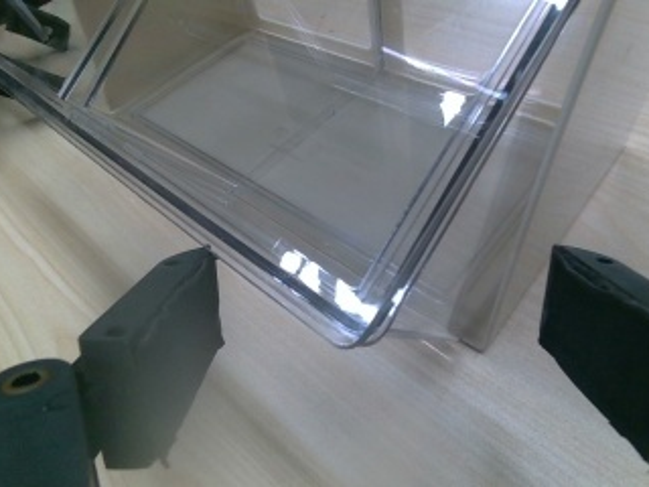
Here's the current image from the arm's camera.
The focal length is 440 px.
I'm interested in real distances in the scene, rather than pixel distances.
- What is the direct line distance between point x=57, y=437 and point x=236, y=394?
- 113 millimeters
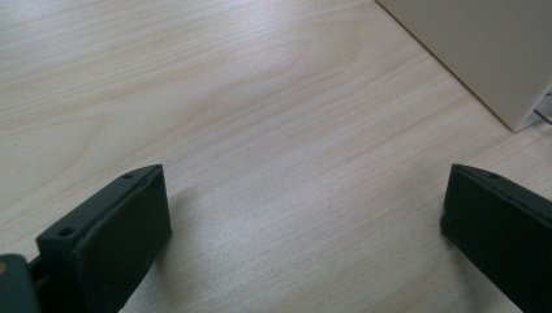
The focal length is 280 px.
- What is the direct line distance between point x=199, y=91 and point x=99, y=198?
- 96 millimeters
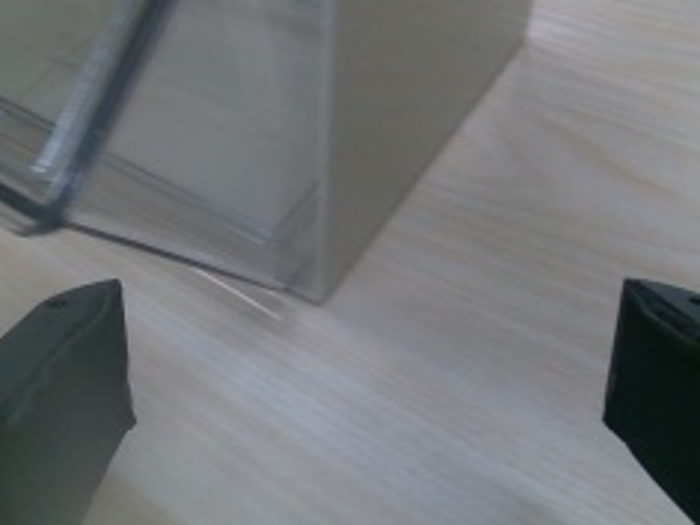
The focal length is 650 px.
- What is the direct line distance between point x=698, y=1 and point x=440, y=360?
- 168 millimeters
